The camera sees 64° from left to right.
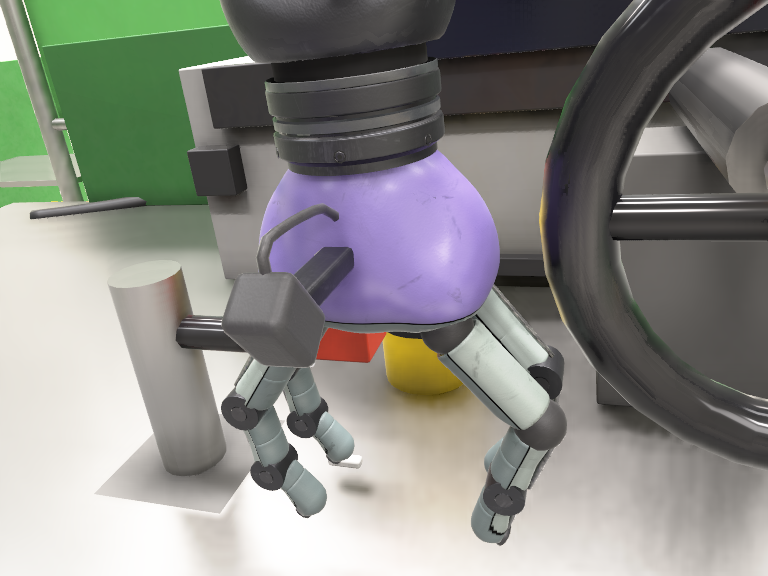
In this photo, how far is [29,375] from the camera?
1.877ft

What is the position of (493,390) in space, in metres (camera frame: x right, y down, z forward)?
(0.038, 0.036, 0.215)

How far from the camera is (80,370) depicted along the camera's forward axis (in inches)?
22.48

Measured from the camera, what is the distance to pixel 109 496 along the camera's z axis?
1.337 ft

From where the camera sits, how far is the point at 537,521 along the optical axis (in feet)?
1.151

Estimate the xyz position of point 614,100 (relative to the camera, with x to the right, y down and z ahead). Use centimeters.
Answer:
(6.8, -5.5, 18.2)

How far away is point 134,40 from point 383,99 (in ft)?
3.125

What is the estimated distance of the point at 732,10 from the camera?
167mm

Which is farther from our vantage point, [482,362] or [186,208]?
[186,208]

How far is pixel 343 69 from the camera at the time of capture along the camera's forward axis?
0.610 ft

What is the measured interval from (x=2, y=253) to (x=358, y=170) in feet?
3.058

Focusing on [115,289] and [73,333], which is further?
[73,333]

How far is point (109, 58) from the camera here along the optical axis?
1.011m

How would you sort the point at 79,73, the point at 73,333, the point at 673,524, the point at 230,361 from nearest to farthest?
1. the point at 673,524
2. the point at 230,361
3. the point at 73,333
4. the point at 79,73

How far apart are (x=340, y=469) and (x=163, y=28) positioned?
129.6 cm

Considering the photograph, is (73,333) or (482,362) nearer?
(482,362)

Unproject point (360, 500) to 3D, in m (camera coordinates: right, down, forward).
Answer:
(-0.014, 0.131, 0.381)

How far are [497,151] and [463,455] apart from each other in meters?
0.304

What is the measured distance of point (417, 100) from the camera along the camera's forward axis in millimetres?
194

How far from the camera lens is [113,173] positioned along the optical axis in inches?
43.47

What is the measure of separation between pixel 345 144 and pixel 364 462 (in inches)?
10.76

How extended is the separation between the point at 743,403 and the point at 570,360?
0.931ft

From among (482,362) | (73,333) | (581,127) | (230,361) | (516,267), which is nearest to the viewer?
(581,127)
